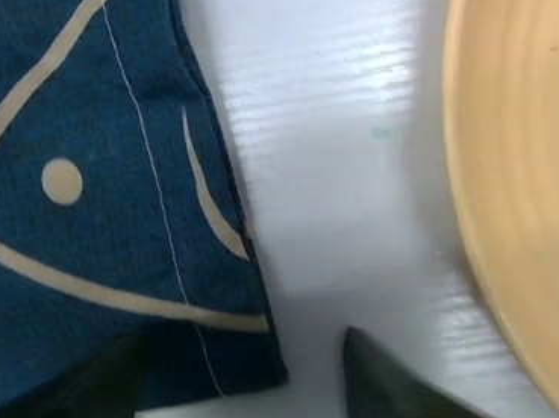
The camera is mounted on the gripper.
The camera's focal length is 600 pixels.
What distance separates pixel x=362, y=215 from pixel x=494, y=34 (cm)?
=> Approximately 4.9 centimetres.
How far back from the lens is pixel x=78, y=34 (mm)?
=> Estimated at 145 millimetres.
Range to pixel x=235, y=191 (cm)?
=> It's roughly 14.6 centimetres from the lens.
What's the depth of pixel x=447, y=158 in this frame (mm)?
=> Estimated at 130 millimetres.
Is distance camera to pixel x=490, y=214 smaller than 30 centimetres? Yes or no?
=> yes
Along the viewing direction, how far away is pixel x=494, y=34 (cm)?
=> 13.6 centimetres, roughly.
